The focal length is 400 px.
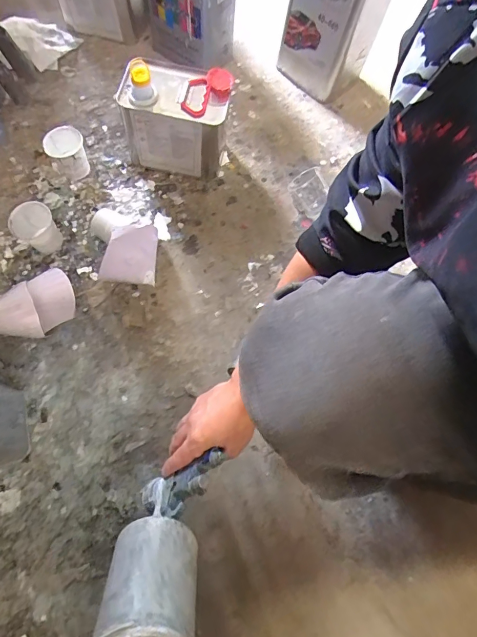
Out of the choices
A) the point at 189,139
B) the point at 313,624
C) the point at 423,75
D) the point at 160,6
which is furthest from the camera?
the point at 160,6

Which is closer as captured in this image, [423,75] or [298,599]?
[423,75]

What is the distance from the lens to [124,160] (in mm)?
740

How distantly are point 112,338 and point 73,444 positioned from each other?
166mm

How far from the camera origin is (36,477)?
0.595 meters

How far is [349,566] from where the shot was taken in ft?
1.927

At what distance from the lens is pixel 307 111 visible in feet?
2.713

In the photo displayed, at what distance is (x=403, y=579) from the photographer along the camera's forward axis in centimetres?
57.8

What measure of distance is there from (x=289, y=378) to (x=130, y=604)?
0.269 meters

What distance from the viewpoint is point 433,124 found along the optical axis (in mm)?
219

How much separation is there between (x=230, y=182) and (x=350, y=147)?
26.3cm

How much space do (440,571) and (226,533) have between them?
10.98 inches

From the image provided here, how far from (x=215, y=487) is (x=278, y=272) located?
35.7 cm

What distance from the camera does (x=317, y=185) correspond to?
2.489 ft

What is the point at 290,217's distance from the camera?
2.458 feet

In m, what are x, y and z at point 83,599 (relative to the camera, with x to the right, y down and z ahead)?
(-0.203, 0.361, 0.560)

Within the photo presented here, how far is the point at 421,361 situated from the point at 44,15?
1.073 m

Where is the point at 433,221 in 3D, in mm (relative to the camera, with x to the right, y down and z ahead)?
(116, -59, 240)

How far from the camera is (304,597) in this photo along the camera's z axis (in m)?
0.577

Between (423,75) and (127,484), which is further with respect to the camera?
(127,484)

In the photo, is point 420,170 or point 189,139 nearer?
point 420,170

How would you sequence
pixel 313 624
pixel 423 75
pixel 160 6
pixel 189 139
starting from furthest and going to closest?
1. pixel 160 6
2. pixel 189 139
3. pixel 313 624
4. pixel 423 75

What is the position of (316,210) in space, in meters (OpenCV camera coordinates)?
(0.146, -0.207, 0.748)
